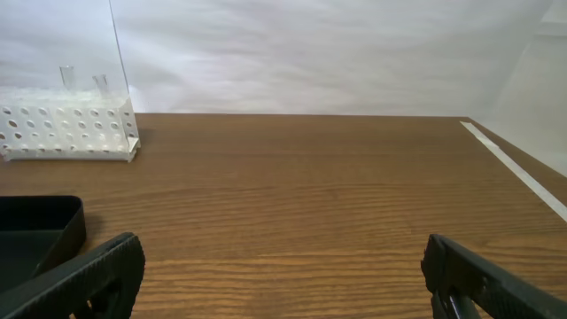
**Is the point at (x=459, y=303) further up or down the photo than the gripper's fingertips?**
Down

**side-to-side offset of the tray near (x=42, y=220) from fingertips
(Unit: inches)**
left: 10.6

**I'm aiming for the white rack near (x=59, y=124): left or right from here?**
left

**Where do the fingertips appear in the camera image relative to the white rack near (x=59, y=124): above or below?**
Below

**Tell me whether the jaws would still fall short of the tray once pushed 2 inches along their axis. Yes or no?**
Yes

